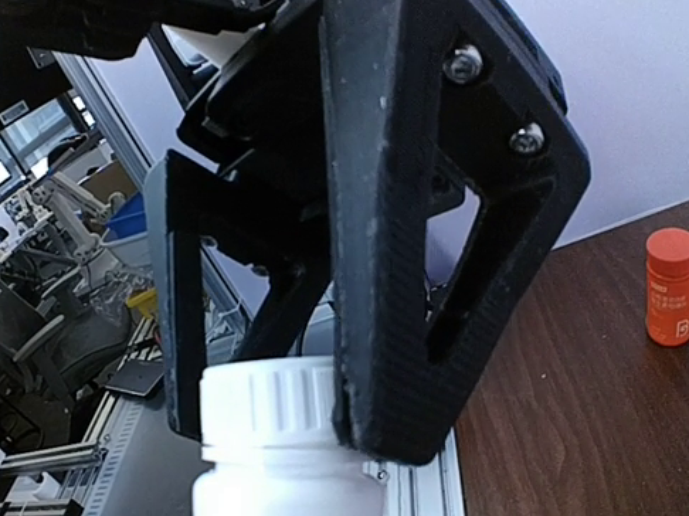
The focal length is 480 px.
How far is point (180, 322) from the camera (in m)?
0.113
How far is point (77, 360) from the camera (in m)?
1.800
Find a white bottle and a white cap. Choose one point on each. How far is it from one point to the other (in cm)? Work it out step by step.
White bottle: at (289, 505), depth ≈ 6.1 cm
White cap: at (261, 403), depth ≈ 6.7 cm
Gap across the image ≈ 1.4 cm
Depth gap = 6.7 - 6.1 = 0.6 cm
Total distance = sqrt(gap across the image^2 + depth gap^2) = sqrt(1.4^2 + 0.6^2) = 1.5 cm
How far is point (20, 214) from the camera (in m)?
3.580
